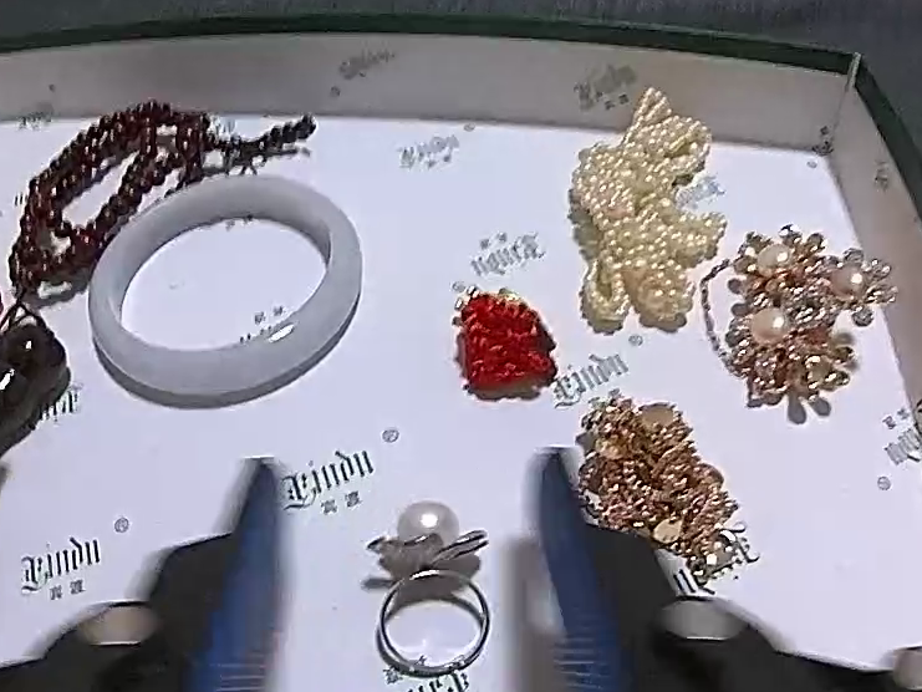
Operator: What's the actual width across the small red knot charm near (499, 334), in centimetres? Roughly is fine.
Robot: 2 cm.
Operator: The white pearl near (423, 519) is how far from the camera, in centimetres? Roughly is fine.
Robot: 14 cm.
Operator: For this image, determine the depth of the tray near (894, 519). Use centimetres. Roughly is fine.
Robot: 13 cm.
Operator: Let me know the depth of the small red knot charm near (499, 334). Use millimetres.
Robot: 159 mm.
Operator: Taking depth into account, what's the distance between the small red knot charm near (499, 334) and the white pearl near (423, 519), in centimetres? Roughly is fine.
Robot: 4 cm.
